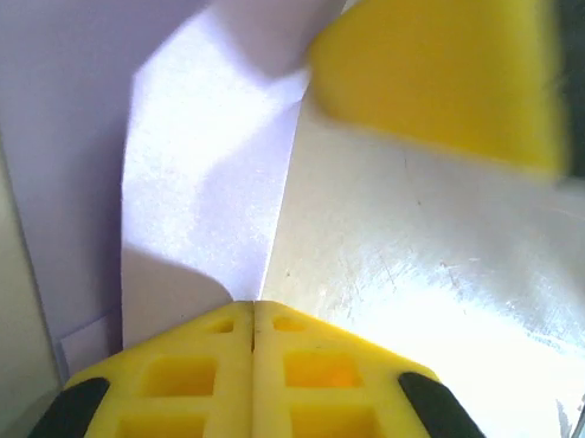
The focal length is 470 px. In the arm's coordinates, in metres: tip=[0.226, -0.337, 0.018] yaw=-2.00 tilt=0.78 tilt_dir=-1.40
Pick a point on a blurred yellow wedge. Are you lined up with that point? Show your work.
Blurred yellow wedge: at (447, 47)
Spot straight below the gripper: (244, 321)
Error right in the image ~ -0.002 m
Error up in the image ~ 0.048 m
Image right, in the arm's axes = (cos(yaw), sin(yaw)) = (cos(-2.00), sin(-2.00)) = (-0.416, -0.909)
Image up, in the arm's axes = (-sin(yaw), cos(yaw)) = (0.909, -0.416)
Move = error right * image right + error up * image up = -0.002 * (-0.416, -0.909) + 0.048 * (0.909, -0.416) = (0.044, -0.018) m
New position = tip + move = (0.226, -0.337) + (0.044, -0.018) = (0.270, -0.355) m
Length of the move = sqrt(0.044**2 + (-0.018)**2) = 0.048 m
Lined up (within 0.02 m)? 0.048 >= 0.02, so no
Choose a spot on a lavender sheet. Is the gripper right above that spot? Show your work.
Lavender sheet: at (211, 178)
Spot straight below the gripper: (244, 321)
Error right in the image ~ -0.010 m
Error up in the image ~ 0.031 m
Image right, in the arm's axes = (cos(yaw), sin(yaw)) = (cos(-2.00), sin(-2.00)) = (-0.416, -0.909)
Image up, in the arm's axes = (-sin(yaw), cos(yaw)) = (0.909, -0.416)
Move = error right * image right + error up * image up = -0.010 * (-0.416, -0.909) + 0.031 * (0.909, -0.416) = (0.032, -0.004) m
New position = tip + move = (0.226, -0.337) + (0.032, -0.004) = (0.258, -0.341) m
Length of the move = sqrt(0.032**2 + (-0.004)**2) = 0.032 m
Lined up (within 0.02 m)? 0.032 >= 0.02, so no
